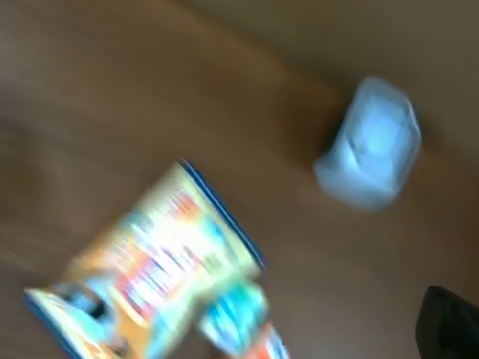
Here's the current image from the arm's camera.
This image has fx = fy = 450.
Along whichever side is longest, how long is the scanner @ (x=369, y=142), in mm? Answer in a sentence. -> Along its longest axis, the scanner @ (x=369, y=142) measures 161 mm.
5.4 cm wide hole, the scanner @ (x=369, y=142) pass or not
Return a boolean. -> False
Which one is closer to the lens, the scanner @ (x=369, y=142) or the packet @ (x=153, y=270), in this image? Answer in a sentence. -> In this photo, of the scanner @ (x=369, y=142) and the packet @ (x=153, y=270), the one closer to the camera is the packet.
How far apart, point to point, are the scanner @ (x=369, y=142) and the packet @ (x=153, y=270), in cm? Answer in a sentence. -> The packet @ (x=153, y=270) lies at a distance from the scanner @ (x=369, y=142) of about 30.8 cm.
